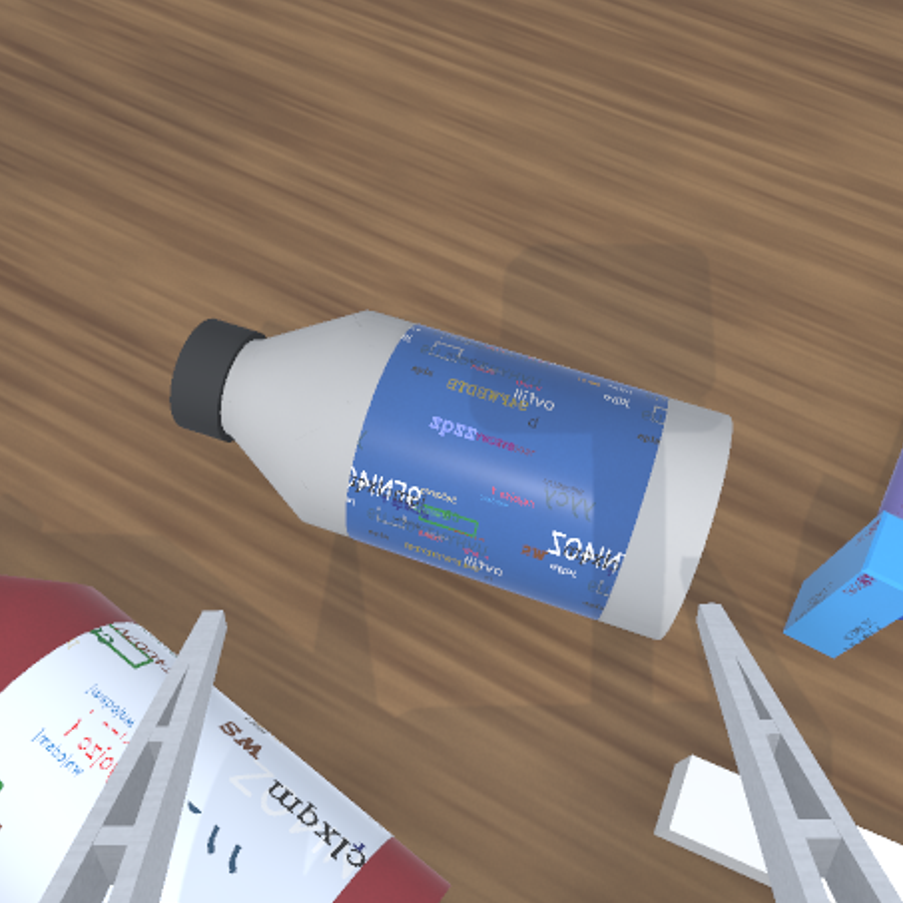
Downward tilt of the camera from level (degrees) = 63
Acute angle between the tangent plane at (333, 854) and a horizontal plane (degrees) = 44
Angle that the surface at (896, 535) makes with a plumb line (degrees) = 90
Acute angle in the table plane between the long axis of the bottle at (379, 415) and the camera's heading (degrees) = 72
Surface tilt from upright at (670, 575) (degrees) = 42
